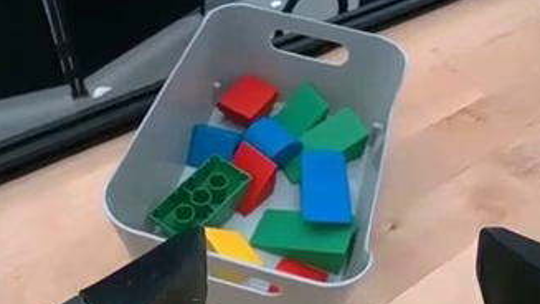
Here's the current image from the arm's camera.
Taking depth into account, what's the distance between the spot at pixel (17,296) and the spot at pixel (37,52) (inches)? Approx. 51.4 inches.
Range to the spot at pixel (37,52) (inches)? Approx. 58.3 inches.
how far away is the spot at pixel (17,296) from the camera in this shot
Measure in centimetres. Approx. 31.9 centimetres.
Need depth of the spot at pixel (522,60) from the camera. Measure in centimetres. Approx. 49.2 centimetres.
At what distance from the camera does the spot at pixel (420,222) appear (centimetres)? Approx. 36.9 centimetres.
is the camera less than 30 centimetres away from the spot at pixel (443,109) No.
